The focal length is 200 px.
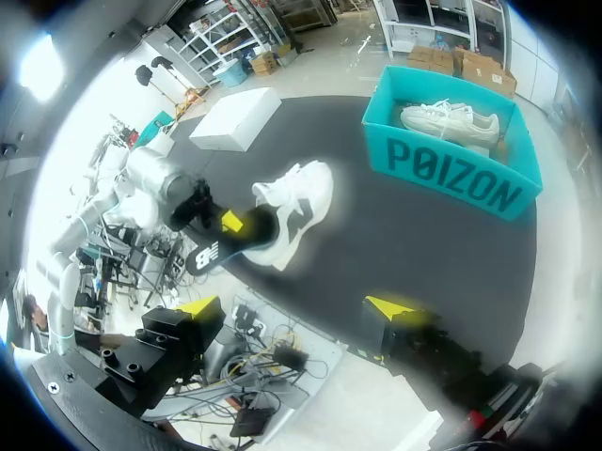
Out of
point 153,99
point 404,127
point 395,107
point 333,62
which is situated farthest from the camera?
point 153,99

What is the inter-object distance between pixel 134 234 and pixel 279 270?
8.248 feet

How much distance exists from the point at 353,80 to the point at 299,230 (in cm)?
228.9

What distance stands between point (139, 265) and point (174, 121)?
148.5 centimetres

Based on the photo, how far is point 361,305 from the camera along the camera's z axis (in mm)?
365

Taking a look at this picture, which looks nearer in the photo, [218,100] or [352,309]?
[352,309]

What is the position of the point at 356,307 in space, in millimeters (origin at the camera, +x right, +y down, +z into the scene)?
(127, 163, 369)

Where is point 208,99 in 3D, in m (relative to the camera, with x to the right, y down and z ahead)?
(-1.989, -2.967, 3.550)

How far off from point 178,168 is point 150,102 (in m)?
4.81

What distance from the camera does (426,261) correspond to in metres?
0.34

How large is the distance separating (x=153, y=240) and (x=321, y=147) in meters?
2.41

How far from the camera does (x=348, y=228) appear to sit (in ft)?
1.43

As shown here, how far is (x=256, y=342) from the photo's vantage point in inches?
42.62

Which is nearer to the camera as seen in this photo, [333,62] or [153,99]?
[333,62]

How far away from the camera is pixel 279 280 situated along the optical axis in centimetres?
46.3

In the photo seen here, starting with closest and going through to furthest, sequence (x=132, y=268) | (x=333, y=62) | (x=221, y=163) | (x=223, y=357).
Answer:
(x=221, y=163) < (x=223, y=357) < (x=132, y=268) < (x=333, y=62)

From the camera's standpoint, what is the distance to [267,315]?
3.688 feet

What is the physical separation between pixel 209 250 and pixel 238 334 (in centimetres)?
103.8

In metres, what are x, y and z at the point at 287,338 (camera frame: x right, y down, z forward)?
(-0.043, 0.643, 1.025)

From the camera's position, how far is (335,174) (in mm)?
497

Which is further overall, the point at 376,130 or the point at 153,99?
the point at 153,99

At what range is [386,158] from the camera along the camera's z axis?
0.38 m

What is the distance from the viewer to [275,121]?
69.3cm
